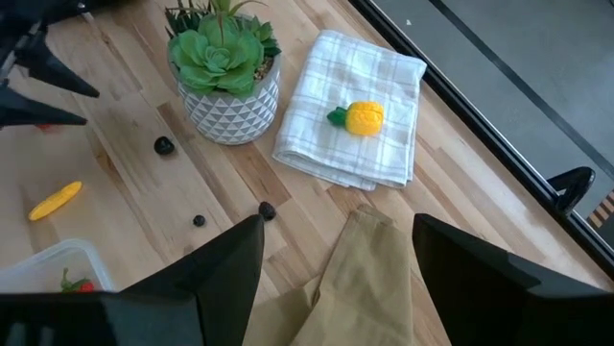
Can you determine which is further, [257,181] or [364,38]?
[364,38]

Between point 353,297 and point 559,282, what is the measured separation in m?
0.37

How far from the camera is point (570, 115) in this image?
1738 mm

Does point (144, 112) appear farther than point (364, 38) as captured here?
No

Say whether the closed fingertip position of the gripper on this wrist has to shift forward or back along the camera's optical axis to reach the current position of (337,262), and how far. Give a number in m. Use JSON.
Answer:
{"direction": "forward", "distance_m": 0.303}

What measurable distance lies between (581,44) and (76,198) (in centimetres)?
268.2

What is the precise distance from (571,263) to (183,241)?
0.57 metres

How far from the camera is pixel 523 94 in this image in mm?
1749

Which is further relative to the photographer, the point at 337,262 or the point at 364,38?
the point at 364,38

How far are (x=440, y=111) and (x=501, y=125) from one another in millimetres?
1363

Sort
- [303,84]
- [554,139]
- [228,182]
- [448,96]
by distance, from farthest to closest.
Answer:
[554,139]
[448,96]
[303,84]
[228,182]

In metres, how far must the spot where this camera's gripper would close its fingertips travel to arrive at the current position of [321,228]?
0.33

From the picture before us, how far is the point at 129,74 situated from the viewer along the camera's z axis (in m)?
0.48

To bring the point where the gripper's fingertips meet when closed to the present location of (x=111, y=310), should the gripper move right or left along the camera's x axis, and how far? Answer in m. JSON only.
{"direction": "left", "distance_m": 0.035}

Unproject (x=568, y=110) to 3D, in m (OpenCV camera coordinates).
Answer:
(1.448, -0.358, 1.751)

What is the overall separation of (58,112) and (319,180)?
32.4cm

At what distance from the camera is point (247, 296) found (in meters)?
0.09

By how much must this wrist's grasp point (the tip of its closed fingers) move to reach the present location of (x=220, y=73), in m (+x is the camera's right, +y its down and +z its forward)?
(-0.109, -0.123, 0.218)

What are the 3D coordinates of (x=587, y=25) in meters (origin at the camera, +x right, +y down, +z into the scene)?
(1.804, -0.971, 2.035)

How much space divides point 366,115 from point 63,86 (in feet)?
1.25

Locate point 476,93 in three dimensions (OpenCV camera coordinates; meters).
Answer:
(0.894, -0.435, 1.700)

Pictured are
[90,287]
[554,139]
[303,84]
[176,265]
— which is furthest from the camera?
[554,139]

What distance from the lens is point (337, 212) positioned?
17.53 inches

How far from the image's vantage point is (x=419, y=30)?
5.963 ft

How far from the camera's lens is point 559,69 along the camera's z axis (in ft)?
6.10

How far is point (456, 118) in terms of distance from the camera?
535 millimetres

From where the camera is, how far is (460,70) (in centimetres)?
174.5
